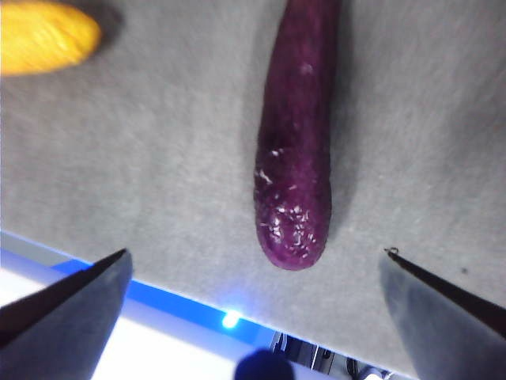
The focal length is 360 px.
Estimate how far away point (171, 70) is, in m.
0.219
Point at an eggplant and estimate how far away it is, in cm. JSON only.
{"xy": [296, 150], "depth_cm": 16.6}
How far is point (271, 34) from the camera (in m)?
0.200
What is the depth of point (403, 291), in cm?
10.8
